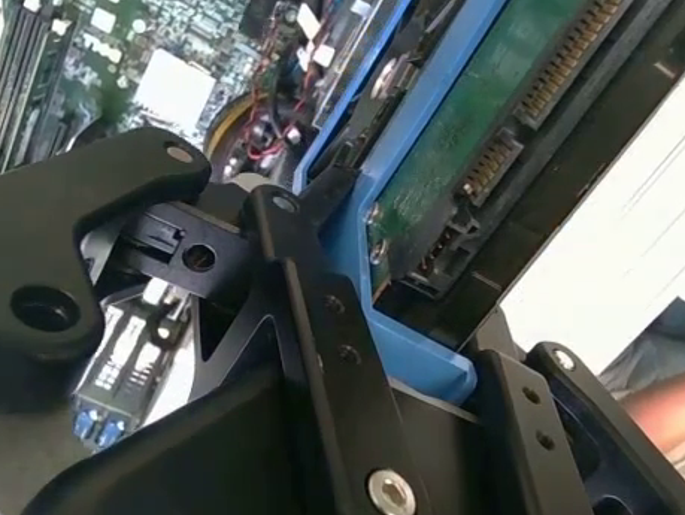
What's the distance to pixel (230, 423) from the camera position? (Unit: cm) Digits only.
7

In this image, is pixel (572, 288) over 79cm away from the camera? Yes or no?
No.

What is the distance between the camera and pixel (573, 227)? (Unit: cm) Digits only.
51

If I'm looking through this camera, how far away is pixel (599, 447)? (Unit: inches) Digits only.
4

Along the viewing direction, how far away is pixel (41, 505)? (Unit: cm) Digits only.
6

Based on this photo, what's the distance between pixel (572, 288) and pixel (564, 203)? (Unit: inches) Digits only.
19

